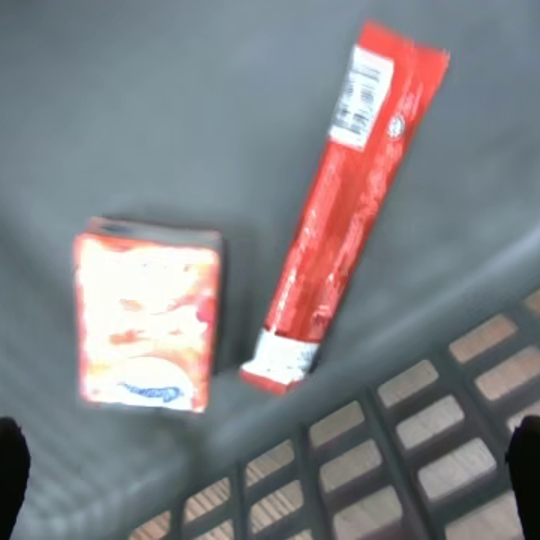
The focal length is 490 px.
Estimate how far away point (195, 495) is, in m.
0.23
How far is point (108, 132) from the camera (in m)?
0.20
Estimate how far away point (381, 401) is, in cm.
20.7
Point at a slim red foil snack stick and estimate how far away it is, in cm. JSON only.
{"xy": [395, 74], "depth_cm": 18.2}
